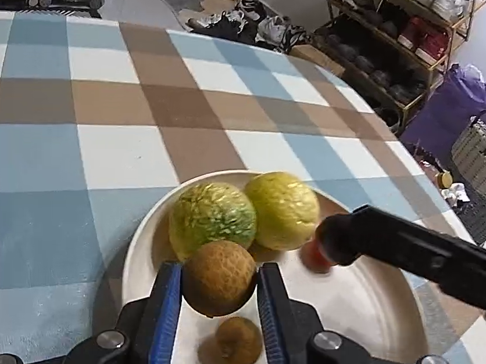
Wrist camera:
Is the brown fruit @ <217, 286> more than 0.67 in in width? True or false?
true
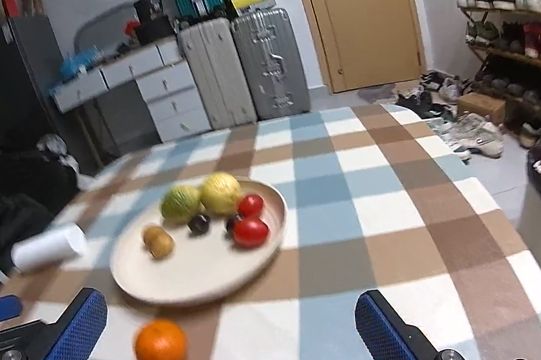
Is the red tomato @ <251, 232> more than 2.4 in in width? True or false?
false
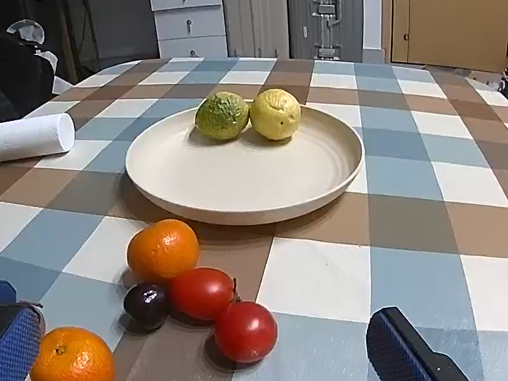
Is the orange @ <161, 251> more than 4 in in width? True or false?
false
